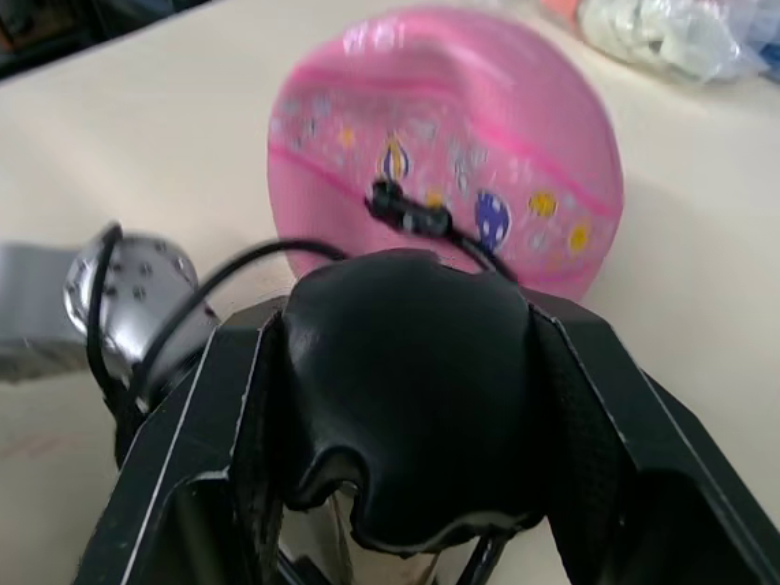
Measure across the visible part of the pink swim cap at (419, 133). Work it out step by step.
Physical size ≈ 16.9 cm
Edge pixels: (275, 105), (621, 174)
Size in the image = √((621 - 275)² + (174 - 105)²) = 353 px
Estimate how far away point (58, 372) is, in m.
0.24
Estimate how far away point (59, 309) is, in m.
0.23
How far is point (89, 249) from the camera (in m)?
0.24
